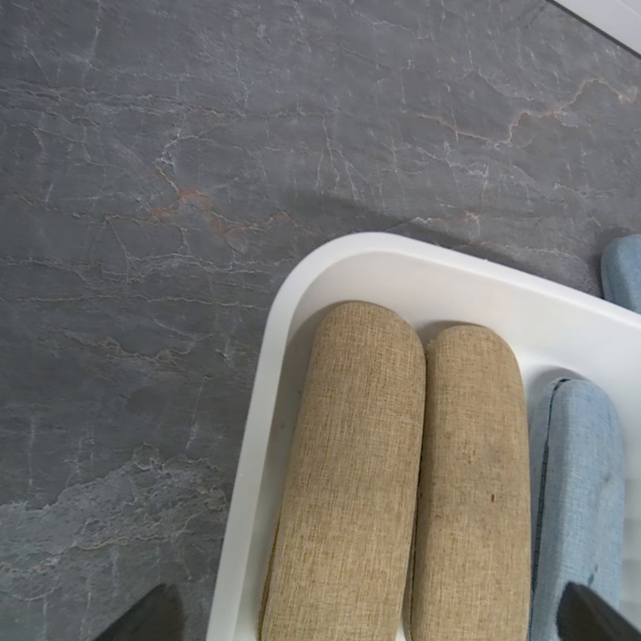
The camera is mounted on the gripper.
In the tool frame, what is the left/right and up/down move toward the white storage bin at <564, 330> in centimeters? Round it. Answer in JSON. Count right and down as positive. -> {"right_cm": 10, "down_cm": 0}
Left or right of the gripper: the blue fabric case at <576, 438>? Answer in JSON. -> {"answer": "right"}
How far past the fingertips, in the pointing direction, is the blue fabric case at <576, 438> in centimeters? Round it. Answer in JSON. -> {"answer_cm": 13}
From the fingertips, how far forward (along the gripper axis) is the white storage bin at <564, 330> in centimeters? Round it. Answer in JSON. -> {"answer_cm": 14}
